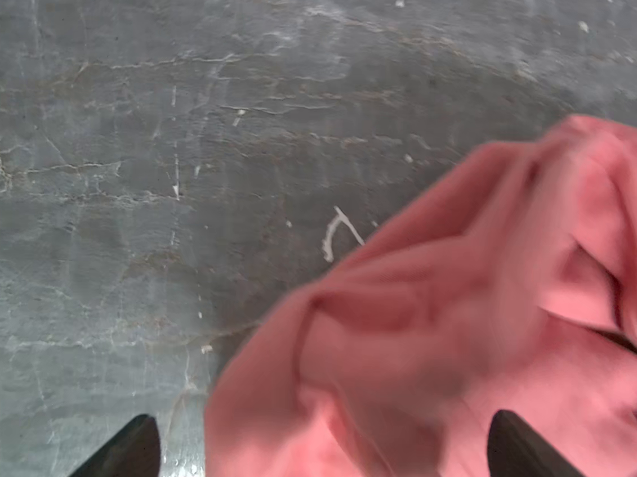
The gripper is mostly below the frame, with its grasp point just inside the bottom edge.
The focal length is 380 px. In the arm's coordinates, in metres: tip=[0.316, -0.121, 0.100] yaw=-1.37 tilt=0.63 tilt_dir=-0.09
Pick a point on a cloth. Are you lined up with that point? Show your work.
Cloth: at (579, 240)
Where the gripper would land, going straight down: (297, 394)
Gap right in the image ≈ 0.108 m
Gap up in the image ≈ 0.053 m
Image right, in the arm's axes = (cos(yaw), sin(yaw)) = (cos(-1.37), sin(-1.37)) = (0.199, -0.980)
Image up, in the arm's axes = (-sin(yaw), cos(yaw)) = (0.980, 0.199)
Move = gap right * image right + gap up * image up = 0.108 * (0.199, -0.980) + 0.053 * (0.980, 0.199) = (0.073, -0.095) m
Goal = tip + move = (0.316, -0.121) + (0.073, -0.095) = (0.389, -0.216) m
Length of the move = sqrt(0.073^2 + (-0.095)^2) = 0.120 m
Lined up (within 0.02 m)? 0.120 >= 0.02, so no
